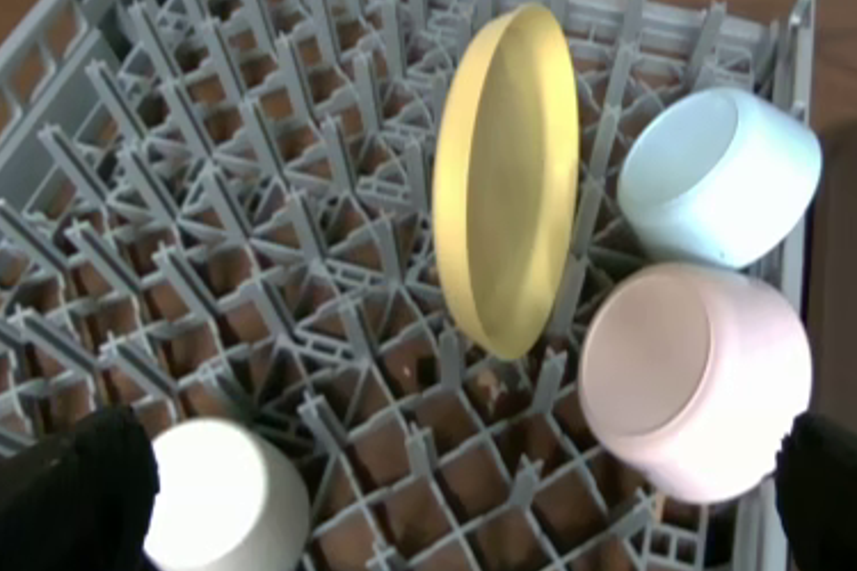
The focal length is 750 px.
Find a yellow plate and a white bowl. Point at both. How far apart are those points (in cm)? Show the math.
Yellow plate: pixel (508, 158), depth ≈ 41.1 cm
White bowl: pixel (695, 348), depth ≈ 34.0 cm
Offset across the image ≈ 12.1 cm
Depth offset = 41.1 - 34.0 = 7.1 cm
Total distance = √(offset across the image² + depth offset²) = √(12.1² + 7.1²) = 14.0 cm
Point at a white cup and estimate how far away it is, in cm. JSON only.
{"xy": [721, 170], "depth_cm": 38.6}
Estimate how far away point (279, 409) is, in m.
0.43
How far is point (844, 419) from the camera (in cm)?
43.1
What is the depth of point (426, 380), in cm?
44.4
